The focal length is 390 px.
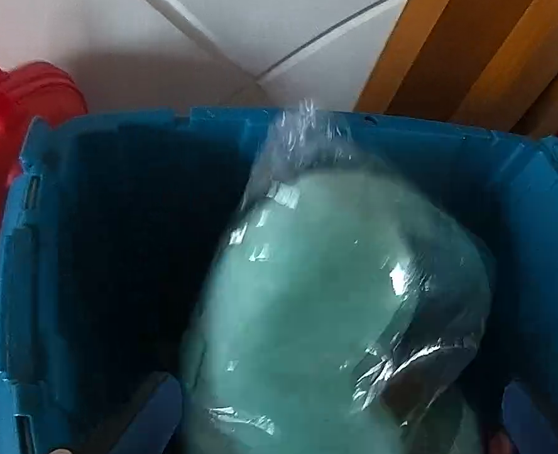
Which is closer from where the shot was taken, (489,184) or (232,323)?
(232,323)

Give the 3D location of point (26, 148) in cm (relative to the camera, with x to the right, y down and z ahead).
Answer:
(-11.3, -3.7, 14.3)

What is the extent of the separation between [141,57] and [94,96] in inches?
2.94

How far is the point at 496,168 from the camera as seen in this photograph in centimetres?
29.7

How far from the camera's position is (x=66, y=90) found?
11.34 inches

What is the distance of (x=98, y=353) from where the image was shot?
0.18m

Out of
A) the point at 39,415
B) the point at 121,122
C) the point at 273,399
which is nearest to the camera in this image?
the point at 39,415

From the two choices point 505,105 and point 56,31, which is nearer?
point 56,31

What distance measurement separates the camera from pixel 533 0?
0.32 m

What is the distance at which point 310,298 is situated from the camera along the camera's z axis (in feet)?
0.51

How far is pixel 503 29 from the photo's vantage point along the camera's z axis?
357 mm

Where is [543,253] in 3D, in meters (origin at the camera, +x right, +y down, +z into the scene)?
(0.235, 0.019, 0.286)

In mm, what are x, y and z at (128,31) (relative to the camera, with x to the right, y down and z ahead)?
(-170, -213, 362)

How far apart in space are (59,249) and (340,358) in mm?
134

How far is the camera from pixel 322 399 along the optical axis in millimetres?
145

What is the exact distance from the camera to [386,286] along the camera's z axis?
0.16m

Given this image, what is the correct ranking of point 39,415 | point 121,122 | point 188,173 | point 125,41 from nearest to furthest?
point 39,415 < point 121,122 < point 188,173 < point 125,41

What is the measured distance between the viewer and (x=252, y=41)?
1.400 feet

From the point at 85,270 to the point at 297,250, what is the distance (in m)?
0.11

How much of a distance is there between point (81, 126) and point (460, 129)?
0.24 meters

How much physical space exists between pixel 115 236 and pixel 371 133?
0.570 ft

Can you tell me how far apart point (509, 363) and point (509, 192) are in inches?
6.77

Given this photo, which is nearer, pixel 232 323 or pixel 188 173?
pixel 232 323
